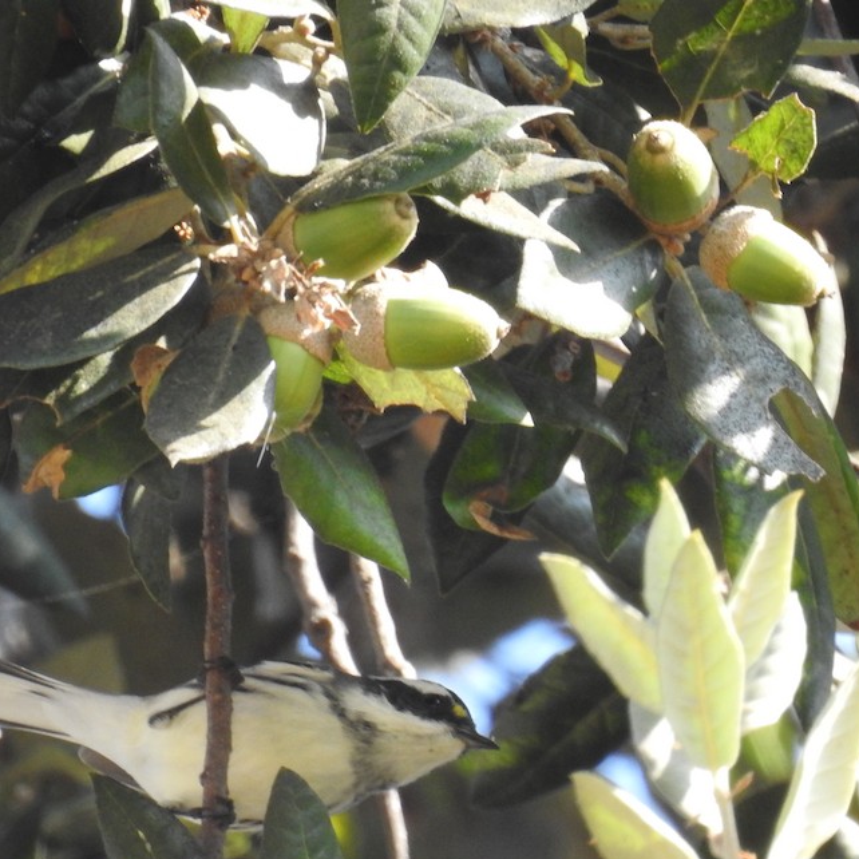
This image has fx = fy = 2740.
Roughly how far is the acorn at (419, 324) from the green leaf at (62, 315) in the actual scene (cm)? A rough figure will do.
about 7 centimeters

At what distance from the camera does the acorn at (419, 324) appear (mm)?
about 563 millimeters

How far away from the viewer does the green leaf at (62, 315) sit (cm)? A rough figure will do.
about 56 centimeters

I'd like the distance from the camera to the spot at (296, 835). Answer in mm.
about 640 millimeters

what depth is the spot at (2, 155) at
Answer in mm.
about 624 millimeters

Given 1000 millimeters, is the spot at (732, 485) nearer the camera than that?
yes

